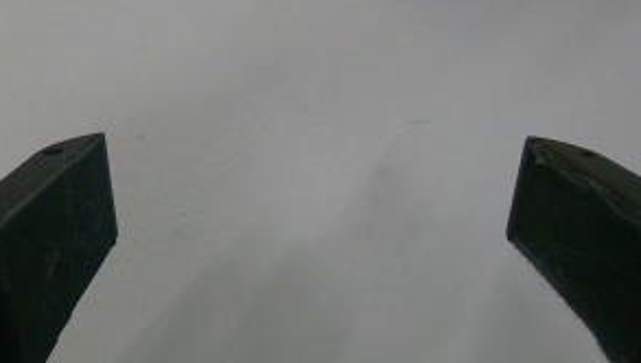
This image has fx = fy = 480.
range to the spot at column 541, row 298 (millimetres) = 142
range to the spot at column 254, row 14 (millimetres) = 181
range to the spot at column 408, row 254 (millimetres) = 144
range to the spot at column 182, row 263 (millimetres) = 138
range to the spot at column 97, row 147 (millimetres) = 91
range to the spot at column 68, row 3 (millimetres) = 179
